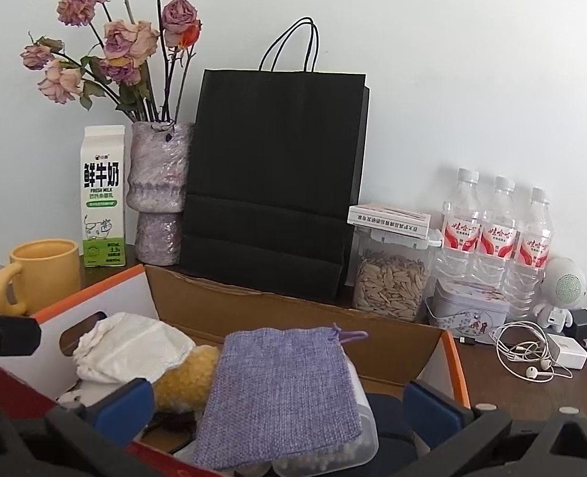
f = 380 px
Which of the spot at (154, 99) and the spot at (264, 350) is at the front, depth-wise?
spot at (264, 350)
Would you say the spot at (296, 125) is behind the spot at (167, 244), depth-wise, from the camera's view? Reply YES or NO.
NO
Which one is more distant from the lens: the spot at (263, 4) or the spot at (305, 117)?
spot at (263, 4)
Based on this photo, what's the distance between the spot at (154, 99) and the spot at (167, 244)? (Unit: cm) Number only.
24.2
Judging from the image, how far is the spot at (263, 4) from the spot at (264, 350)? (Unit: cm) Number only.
59.8
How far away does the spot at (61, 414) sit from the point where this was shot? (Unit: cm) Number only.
7.1
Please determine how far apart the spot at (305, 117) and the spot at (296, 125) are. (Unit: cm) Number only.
1.8
